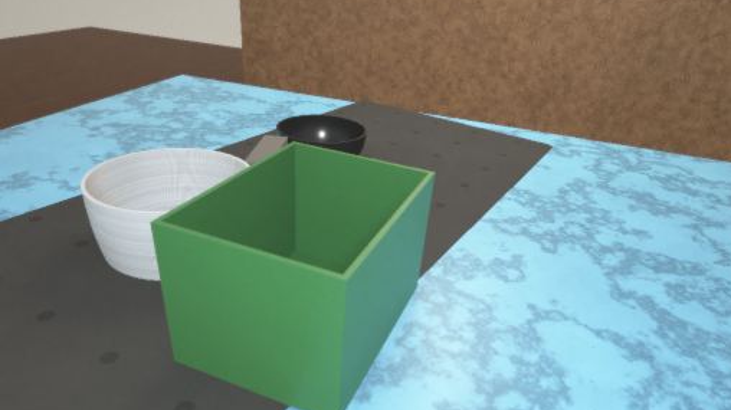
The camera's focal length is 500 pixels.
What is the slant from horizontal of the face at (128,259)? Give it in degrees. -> 83
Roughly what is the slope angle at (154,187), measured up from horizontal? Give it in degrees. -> 85
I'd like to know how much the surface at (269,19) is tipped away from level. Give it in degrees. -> 90
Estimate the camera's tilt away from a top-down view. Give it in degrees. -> 64
